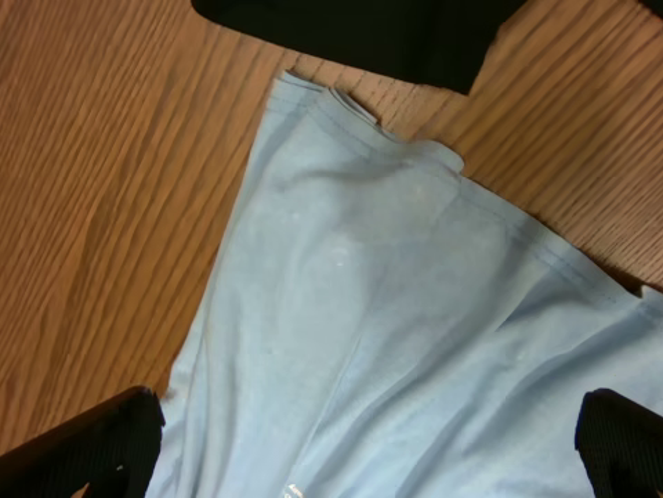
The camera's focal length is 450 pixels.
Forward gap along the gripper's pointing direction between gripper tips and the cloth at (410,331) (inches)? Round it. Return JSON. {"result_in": 6}
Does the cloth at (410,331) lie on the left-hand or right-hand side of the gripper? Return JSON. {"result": "right"}
